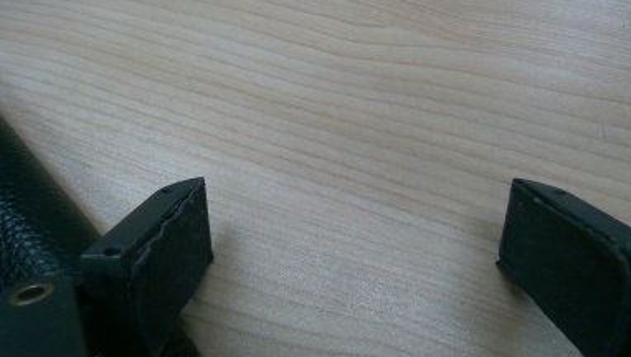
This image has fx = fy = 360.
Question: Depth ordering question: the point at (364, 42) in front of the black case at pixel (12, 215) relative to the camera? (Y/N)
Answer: N.

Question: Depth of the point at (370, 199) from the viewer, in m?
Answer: 0.106 meters.

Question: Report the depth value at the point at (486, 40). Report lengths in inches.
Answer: 5.4 inches.

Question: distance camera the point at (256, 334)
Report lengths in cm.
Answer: 9.0 centimeters.

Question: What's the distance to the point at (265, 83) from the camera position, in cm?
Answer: 12.9 centimeters.

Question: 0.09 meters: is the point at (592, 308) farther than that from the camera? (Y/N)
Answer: N.

